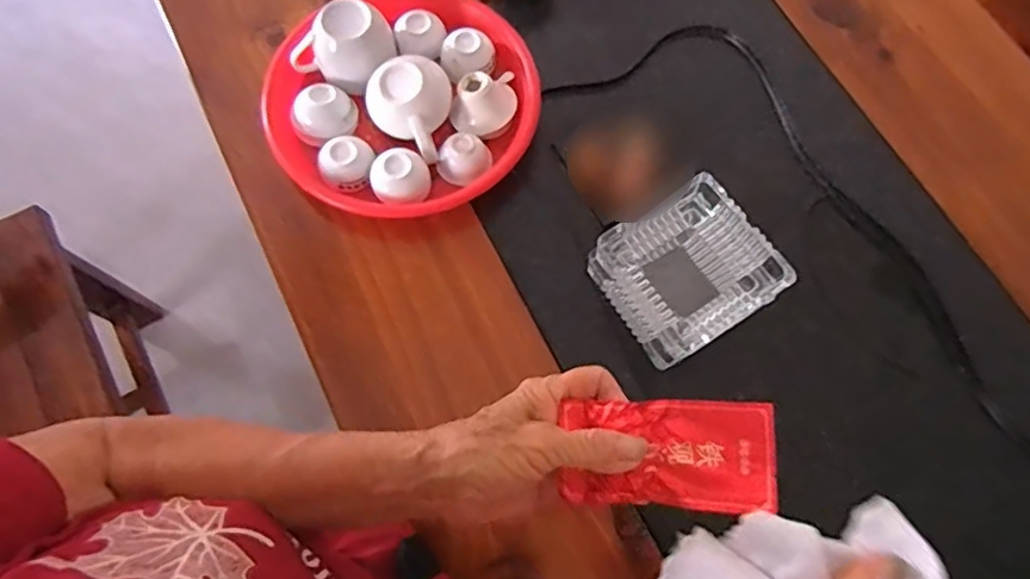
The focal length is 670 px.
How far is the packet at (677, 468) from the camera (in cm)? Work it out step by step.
Endpoints: (558, 474), (776, 474)
Real size ≈ 11.7 cm
Size in the image = 776 - 558 = 218 px
Distance = focal length · real size / size in the image = 670 · 11.7 / 218 = 36.0 cm
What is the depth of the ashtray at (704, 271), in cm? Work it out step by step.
Endpoints: (620, 318), (758, 227)
Real size ≈ 14.4 cm
Size in the image = √((758 - 620)² + (318 - 227)²) = 165 px
Distance = focal length · real size / size in the image = 670 · 14.4 / 165 = 58.5 cm
